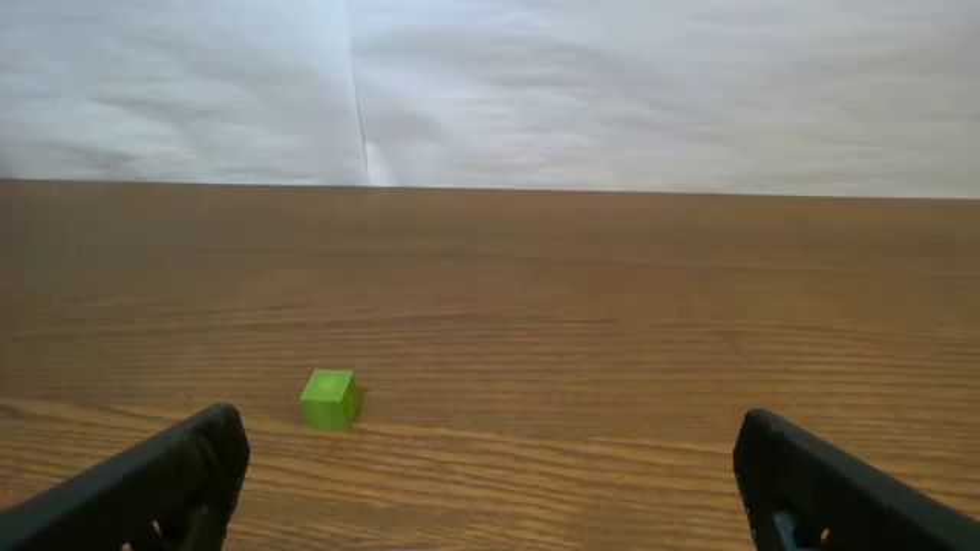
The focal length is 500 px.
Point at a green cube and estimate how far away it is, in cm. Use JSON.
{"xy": [331, 400], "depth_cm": 30.5}
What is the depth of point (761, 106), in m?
0.544
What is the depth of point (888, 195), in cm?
58.2
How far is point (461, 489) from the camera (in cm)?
28.0
